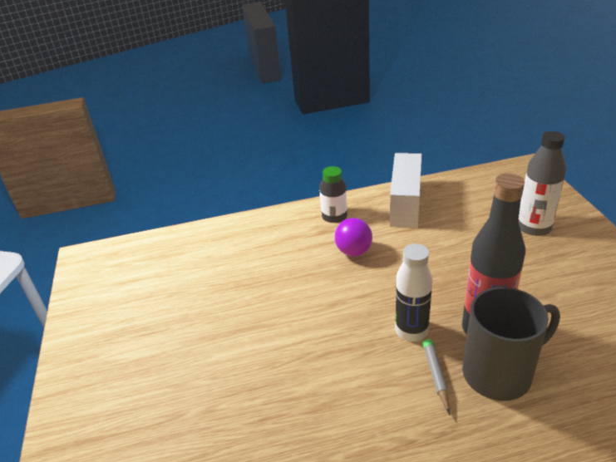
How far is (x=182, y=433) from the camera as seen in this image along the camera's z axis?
657mm

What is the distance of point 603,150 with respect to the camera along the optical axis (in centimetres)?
246.7

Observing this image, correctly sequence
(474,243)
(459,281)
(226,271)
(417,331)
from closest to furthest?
(474,243) < (417,331) < (459,281) < (226,271)

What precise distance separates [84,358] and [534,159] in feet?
2.280

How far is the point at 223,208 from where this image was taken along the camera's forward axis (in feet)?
7.700

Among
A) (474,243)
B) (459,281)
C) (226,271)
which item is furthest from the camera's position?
(226,271)

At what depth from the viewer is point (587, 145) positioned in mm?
2509

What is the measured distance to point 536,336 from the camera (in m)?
0.597

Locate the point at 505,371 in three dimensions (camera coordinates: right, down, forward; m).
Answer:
(0.219, 0.156, 0.627)

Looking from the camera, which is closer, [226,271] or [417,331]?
[417,331]

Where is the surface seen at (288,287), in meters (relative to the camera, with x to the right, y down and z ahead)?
(-0.030, 0.083, 0.836)

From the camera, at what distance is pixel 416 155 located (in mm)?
975

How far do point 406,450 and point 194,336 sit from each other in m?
0.321

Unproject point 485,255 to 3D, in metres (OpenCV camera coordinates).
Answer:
(0.204, 0.028, 0.646)

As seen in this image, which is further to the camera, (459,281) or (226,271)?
(226,271)

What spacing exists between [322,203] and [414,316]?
11.62 inches

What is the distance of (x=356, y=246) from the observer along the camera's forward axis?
2.768 feet

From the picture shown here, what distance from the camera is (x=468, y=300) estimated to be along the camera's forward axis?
2.323ft

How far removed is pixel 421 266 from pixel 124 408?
401mm

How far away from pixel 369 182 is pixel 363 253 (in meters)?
1.581

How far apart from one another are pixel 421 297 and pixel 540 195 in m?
0.290

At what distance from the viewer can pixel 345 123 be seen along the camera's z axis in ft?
9.349

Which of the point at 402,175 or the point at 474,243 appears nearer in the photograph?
the point at 474,243
